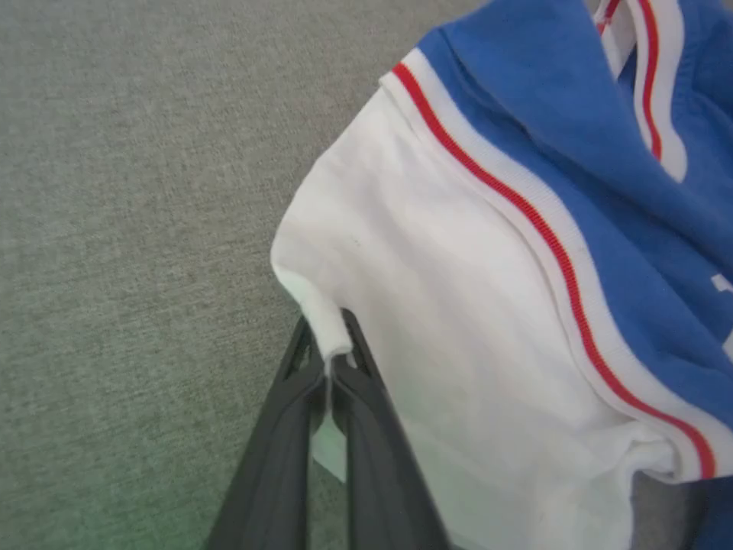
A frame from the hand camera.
Query: Give the 3D distance separating the spot at pixel x=85, y=153 and the spot at pixel x=383, y=253. Answer in inches.
Result: Roughly 4.2in.
Query: Give the 3D distance separating the spot at pixel x=678, y=260 and the spot at pixel x=506, y=326. Answer in inches.
Result: Roughly 2.8in.
Query: Give the 3D distance separating the spot at pixel x=237, y=383 and the spot at pixel x=325, y=21. Answer in inches.
Result: Roughly 6.7in.
Query: How far away from the viewer does the spot at pixel x=237, y=383 sit (inches)?
Result: Roughly 4.0in.
Query: Give the depth of the spot at pixel x=325, y=21 relative to the camera. Answer in inches.
Result: Roughly 7.0in.
Query: what is distance of the spot at pixel x=96, y=60 to the camera
Answer in inches.
Result: Roughly 5.5in.
Query: Give the depth of the spot at pixel x=383, y=253 relative to the camera. Answer in inches.
Result: Roughly 5.0in.
